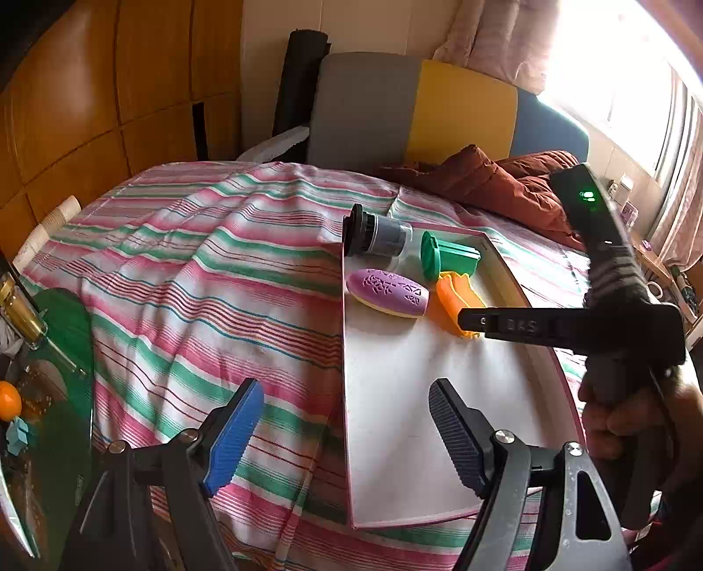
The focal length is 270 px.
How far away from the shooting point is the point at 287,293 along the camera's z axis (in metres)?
0.260

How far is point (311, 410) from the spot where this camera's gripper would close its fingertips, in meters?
0.065

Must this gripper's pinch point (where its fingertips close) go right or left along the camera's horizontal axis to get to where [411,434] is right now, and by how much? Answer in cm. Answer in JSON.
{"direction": "right", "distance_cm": 4.6}

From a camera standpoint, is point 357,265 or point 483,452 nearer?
point 483,452

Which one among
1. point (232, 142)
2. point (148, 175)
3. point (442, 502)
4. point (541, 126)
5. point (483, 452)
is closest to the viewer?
point (483, 452)

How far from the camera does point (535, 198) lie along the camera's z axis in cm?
38.6

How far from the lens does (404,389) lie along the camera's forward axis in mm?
195

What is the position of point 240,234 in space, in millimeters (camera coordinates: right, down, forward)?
(-138, -95, 328)

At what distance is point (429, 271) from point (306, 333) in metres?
0.141

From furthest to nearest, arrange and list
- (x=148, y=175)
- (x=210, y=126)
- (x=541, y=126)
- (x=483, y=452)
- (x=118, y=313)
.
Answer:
1. (x=210, y=126)
2. (x=541, y=126)
3. (x=148, y=175)
4. (x=118, y=313)
5. (x=483, y=452)

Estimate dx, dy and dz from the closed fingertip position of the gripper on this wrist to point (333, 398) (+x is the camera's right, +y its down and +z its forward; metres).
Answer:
(-0.009, 0.031, 0.055)

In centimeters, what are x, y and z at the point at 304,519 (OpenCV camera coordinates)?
(-2.6, 13.2, 12.7)

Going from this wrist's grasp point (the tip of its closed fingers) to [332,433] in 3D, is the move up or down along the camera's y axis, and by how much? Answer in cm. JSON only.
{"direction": "down", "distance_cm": 5.0}

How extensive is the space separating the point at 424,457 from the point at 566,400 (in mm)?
135

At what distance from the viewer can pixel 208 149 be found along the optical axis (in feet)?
3.164

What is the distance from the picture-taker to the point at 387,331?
0.231 metres

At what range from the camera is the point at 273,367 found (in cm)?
20.1

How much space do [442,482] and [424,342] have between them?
0.390ft

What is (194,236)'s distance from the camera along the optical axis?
0.321 m

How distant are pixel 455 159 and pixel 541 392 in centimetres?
38.8

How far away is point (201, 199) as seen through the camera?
383mm

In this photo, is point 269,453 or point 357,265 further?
point 357,265

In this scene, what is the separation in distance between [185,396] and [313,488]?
11.6cm

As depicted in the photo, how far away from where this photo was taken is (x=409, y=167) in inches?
27.88

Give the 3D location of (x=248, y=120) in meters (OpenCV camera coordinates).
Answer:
(-0.517, -0.992, 1.123)

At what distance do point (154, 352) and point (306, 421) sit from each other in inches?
5.88

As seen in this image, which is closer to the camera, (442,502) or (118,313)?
(442,502)
